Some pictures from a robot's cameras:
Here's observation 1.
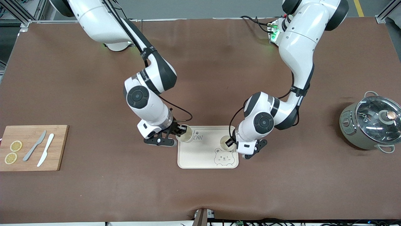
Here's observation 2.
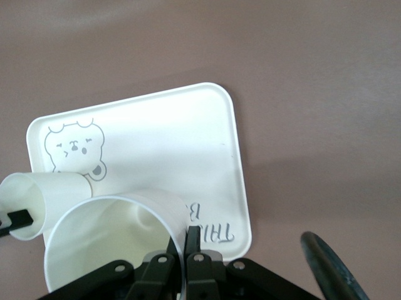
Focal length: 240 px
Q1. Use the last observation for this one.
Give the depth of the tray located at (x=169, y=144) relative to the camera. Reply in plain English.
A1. Depth: 12.5 inches.

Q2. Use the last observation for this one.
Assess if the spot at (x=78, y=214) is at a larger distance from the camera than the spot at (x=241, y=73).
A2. No.

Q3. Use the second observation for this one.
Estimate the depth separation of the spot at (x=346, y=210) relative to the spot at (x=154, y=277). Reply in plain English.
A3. About 7.0 inches further away.

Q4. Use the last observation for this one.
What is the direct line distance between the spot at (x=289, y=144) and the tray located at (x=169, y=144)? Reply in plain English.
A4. approx 5.8 inches

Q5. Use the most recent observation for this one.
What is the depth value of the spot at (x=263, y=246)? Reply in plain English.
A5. Around 11.8 inches.

